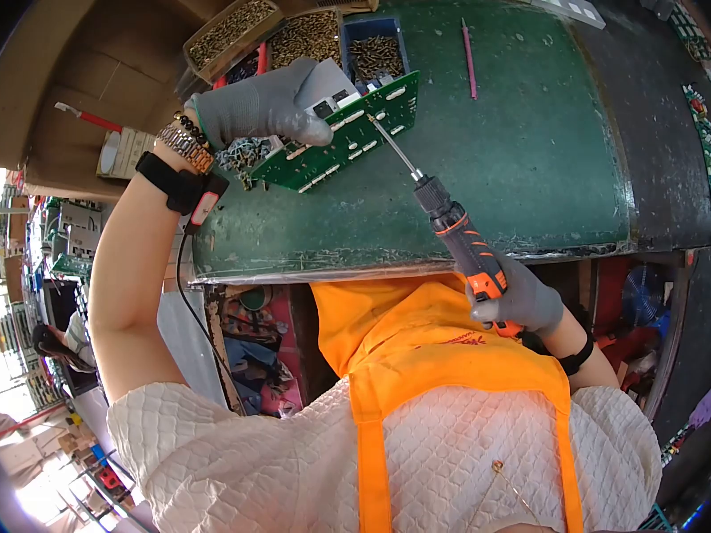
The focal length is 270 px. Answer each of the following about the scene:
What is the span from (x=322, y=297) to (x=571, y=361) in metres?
0.46

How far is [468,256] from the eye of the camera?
27.2cm

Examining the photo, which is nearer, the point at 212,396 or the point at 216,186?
the point at 216,186

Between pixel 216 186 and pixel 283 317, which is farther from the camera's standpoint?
pixel 283 317

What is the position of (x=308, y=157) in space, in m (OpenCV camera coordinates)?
(-0.053, -0.119, 0.282)

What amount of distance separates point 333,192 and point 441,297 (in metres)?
0.27

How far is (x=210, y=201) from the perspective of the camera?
0.820ft

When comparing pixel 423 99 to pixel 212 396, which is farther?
pixel 212 396

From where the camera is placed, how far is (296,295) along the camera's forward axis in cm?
86.2

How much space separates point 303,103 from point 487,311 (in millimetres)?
294

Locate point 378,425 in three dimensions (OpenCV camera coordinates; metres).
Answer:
(0.018, 0.127, 0.191)

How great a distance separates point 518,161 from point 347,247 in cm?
28.6

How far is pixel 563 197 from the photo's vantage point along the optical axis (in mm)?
315

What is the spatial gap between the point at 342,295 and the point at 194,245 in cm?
30.1

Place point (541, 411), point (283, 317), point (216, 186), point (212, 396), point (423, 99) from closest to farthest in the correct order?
1. point (541, 411)
2. point (216, 186)
3. point (423, 99)
4. point (212, 396)
5. point (283, 317)

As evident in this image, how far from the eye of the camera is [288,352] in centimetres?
87.4

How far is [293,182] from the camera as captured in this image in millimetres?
319

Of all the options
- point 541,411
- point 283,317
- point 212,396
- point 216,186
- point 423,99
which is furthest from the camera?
point 283,317

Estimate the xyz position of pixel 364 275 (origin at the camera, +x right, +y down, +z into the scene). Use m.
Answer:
(0.013, 0.013, 0.395)

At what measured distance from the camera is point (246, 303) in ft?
2.36

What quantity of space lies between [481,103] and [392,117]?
172 mm

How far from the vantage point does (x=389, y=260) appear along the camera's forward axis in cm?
38.0

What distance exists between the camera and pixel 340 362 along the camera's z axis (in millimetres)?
530
